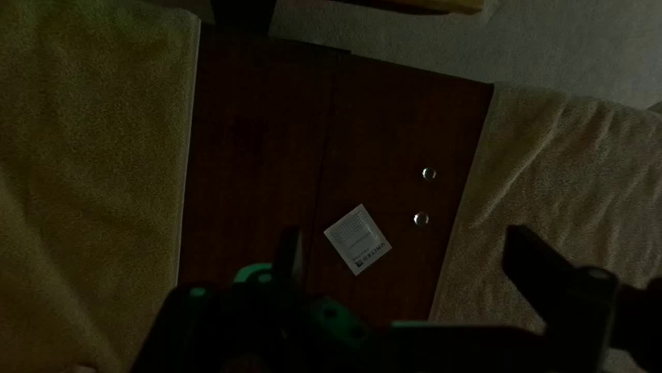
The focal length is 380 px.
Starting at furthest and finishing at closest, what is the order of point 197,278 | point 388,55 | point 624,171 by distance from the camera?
point 388,55 → point 624,171 → point 197,278

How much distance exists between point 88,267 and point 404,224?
0.391 meters

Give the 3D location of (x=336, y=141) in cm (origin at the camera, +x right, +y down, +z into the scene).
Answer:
(0.4, -6.1, 48.6)

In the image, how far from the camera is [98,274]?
0.436 m

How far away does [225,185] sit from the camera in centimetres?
46.2

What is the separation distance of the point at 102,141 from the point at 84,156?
24 mm

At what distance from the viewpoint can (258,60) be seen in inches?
17.60

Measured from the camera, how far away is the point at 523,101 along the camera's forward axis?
21.05 inches

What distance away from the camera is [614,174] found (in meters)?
0.594

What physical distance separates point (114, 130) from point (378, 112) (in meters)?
0.310

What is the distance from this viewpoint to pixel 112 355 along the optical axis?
45.1 cm

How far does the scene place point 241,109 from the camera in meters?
0.451

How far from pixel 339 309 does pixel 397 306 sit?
486mm

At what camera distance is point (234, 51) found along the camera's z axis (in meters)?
0.439

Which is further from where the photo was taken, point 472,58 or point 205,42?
point 472,58

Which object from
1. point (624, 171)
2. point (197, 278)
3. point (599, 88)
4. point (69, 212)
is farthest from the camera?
point (599, 88)

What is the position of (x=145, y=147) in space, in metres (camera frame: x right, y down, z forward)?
(-0.213, -0.047, 0.428)

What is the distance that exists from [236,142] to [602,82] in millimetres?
1380

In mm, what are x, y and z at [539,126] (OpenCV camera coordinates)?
(295, -91, 546)

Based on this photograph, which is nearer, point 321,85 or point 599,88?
point 321,85

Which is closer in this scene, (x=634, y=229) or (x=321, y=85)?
(x=321, y=85)

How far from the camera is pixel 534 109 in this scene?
0.540 m

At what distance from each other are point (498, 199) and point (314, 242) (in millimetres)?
276
